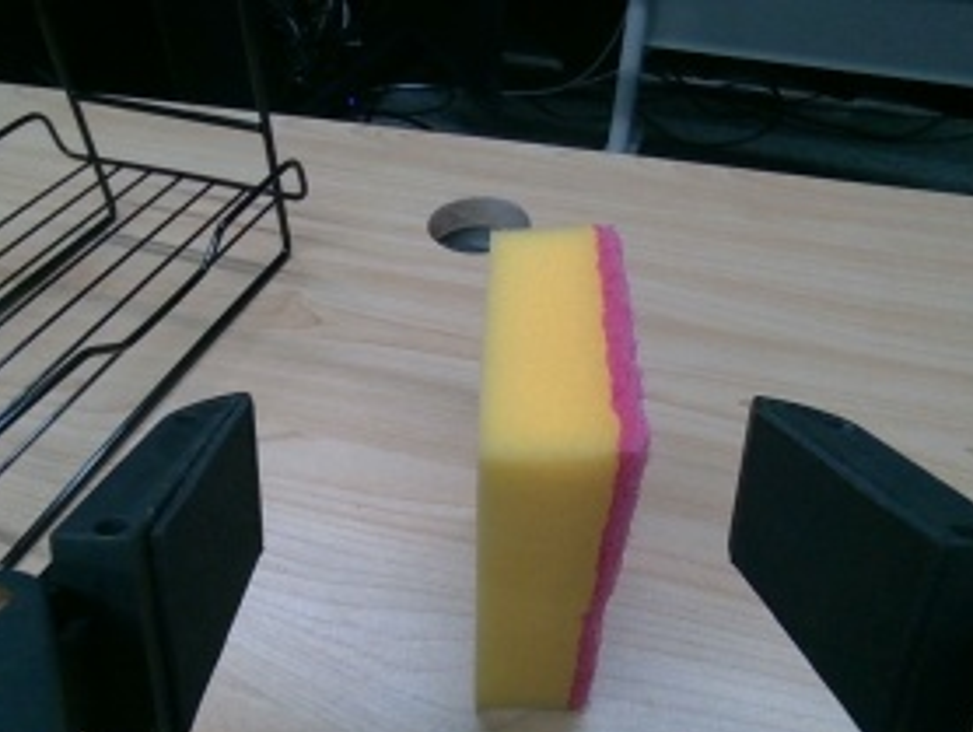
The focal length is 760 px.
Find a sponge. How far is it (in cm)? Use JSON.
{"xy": [565, 429], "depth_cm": 13.3}
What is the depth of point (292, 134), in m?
0.448
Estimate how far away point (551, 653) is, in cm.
18.2
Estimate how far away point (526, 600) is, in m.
0.164
